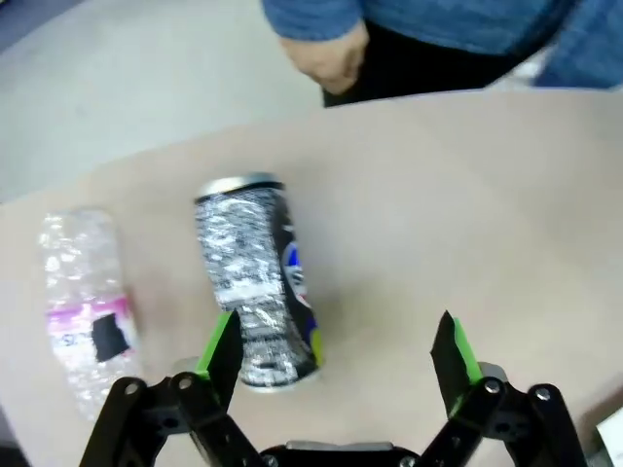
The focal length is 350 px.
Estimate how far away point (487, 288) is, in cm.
22.8
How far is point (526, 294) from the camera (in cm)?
22.9
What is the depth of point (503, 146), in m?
0.227
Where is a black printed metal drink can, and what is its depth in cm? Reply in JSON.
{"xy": [245, 231], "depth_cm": 17.3}
